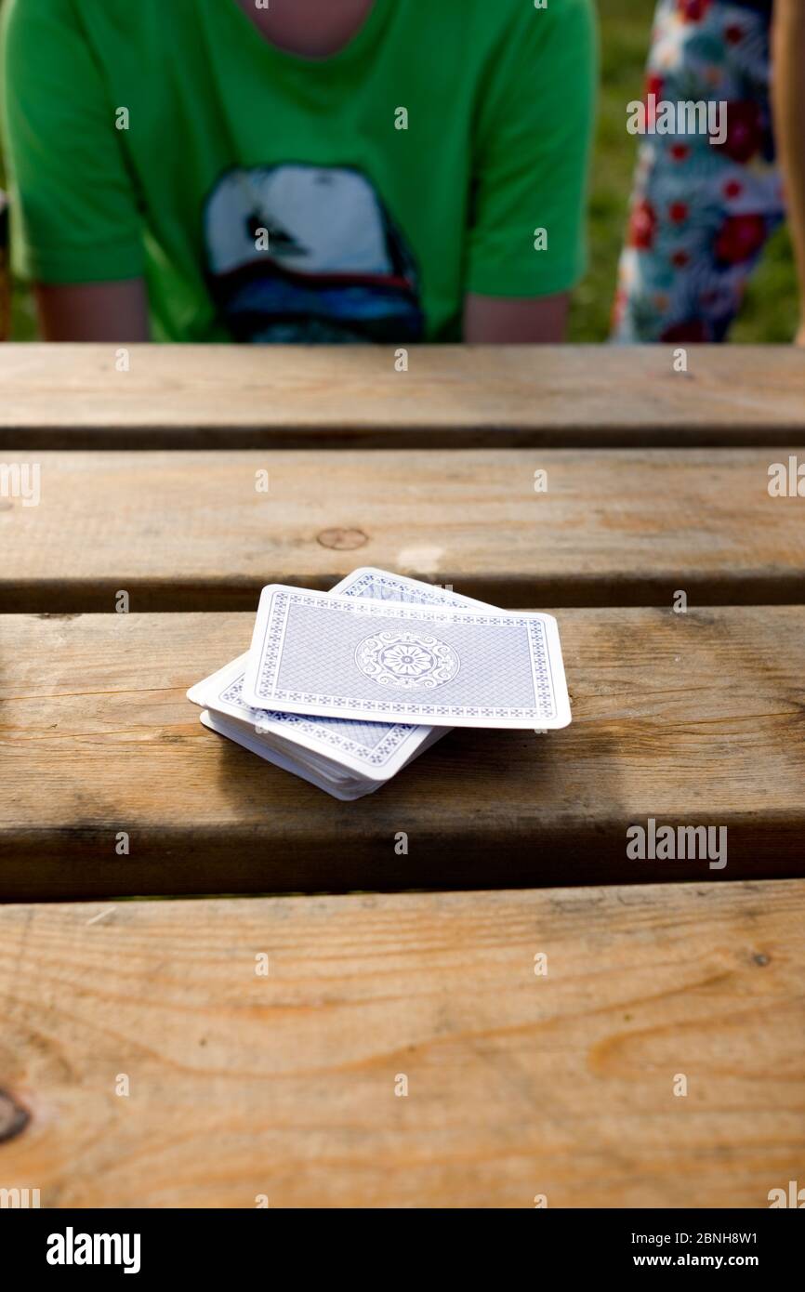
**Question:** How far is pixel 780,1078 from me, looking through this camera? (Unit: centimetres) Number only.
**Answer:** 40.1

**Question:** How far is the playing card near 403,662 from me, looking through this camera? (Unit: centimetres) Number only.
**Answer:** 46.6

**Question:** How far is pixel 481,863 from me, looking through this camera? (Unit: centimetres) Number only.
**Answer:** 44.0

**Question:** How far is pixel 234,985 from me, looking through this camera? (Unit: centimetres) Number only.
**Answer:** 40.9

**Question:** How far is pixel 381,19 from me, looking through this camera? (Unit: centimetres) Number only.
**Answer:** 64.8

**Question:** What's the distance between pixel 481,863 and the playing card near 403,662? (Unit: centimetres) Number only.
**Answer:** 6.2

